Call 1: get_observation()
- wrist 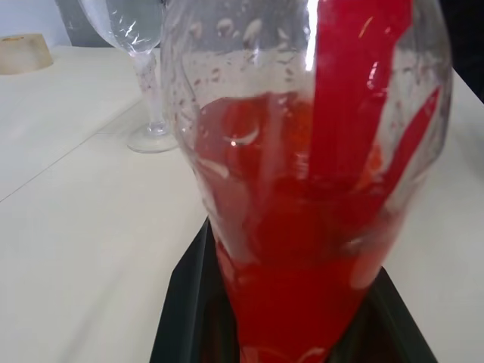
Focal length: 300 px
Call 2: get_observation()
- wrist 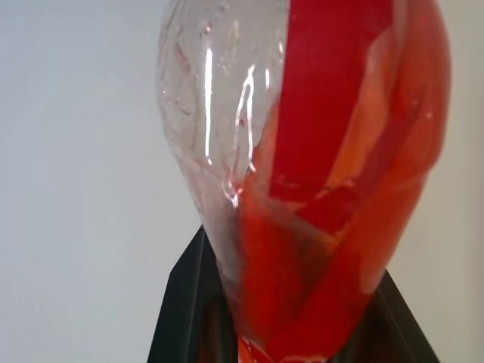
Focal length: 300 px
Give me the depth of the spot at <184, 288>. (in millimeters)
63 mm.
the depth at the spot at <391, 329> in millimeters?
61 mm.
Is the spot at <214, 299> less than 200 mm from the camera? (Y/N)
Y.
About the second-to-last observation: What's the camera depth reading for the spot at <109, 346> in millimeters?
142 mm.
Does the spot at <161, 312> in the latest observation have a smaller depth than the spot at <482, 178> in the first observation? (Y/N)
Y.
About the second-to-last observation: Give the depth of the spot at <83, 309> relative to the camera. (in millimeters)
157 mm.
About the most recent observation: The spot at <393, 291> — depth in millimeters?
70 mm.
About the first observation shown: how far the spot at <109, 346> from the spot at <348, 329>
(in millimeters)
125 mm.
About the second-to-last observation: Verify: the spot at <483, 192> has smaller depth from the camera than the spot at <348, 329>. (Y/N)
N.
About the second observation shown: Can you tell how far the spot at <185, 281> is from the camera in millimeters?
65 mm.
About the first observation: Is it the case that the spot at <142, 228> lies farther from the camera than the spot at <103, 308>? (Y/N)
Y.
